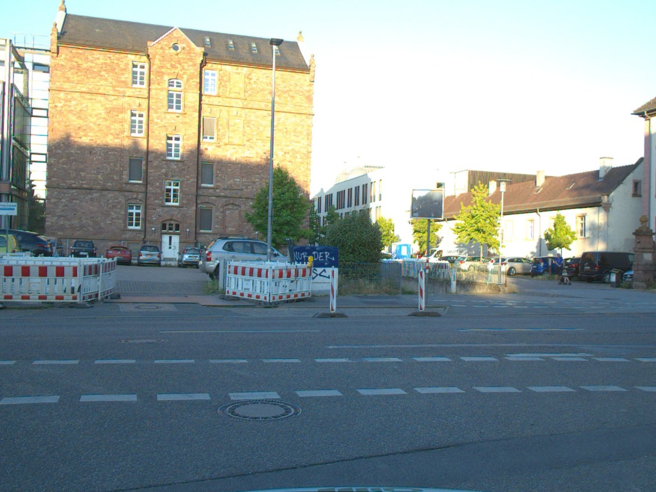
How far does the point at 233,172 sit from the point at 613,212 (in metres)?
31.8

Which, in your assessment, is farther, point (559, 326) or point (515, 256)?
point (515, 256)

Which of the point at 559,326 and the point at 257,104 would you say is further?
the point at 257,104

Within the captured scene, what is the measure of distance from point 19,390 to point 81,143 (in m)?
53.0

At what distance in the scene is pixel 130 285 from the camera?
2305 centimetres

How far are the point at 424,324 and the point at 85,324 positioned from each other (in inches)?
281

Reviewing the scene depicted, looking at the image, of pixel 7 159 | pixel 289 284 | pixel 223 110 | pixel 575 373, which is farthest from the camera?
pixel 223 110

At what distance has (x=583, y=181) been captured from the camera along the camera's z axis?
5764cm

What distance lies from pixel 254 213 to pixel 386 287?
31.4 metres

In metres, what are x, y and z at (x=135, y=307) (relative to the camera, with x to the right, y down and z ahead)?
(-4.97, 1.51, 17.11)

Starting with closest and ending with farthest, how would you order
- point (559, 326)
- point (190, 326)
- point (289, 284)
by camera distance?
point (190, 326) → point (559, 326) → point (289, 284)

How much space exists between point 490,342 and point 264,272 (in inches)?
366

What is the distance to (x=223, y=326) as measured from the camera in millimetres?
13437

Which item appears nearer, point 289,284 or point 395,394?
point 395,394

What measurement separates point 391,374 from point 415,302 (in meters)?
13.0

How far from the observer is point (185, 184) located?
57.2 m

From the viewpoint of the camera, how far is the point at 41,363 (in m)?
7.76

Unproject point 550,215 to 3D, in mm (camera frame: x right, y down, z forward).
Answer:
(19670, -2547, 58292)

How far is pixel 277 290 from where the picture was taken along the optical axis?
19.1 m

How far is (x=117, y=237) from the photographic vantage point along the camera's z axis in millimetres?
56121

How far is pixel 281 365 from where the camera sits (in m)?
8.23

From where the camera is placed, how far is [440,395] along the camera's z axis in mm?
6840

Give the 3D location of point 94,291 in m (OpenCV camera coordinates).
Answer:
(-6.12, 1.13, 17.39)
